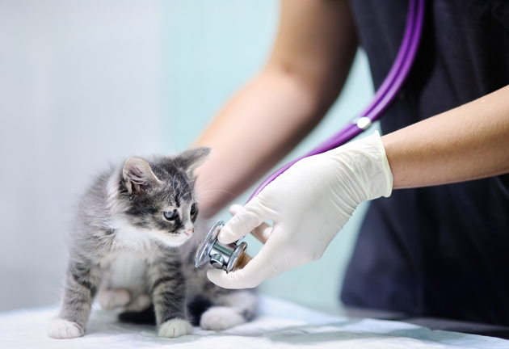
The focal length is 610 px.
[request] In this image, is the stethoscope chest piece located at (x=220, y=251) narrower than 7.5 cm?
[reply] yep
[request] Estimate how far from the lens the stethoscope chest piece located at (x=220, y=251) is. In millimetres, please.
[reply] approximately 487 mm
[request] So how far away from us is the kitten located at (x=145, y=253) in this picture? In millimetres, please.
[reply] approximately 549 mm
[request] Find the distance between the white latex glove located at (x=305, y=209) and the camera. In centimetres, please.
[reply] approximately 48.1 cm
